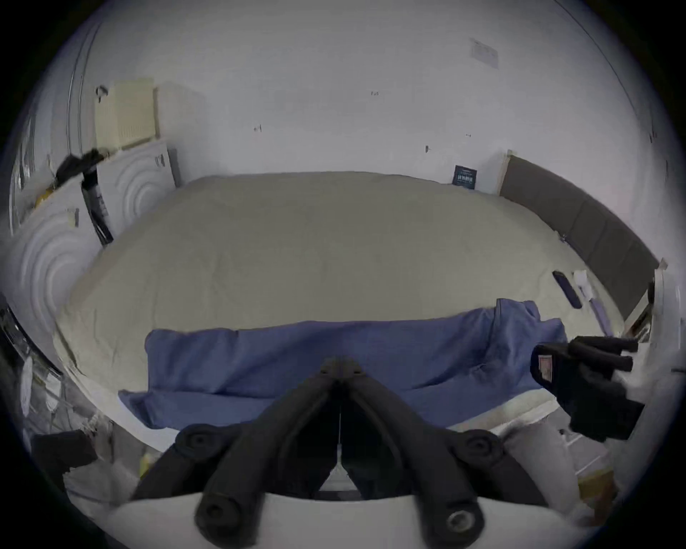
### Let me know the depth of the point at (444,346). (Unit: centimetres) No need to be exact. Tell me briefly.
Estimated at 23 cm.

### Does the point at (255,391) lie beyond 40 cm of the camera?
nope

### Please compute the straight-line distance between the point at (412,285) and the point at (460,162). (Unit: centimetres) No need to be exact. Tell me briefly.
Close to 117 cm.

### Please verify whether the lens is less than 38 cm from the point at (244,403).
yep

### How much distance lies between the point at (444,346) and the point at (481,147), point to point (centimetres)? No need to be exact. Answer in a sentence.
My estimate is 138 cm.

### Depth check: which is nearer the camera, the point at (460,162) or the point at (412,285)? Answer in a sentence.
The point at (412,285) is closest.

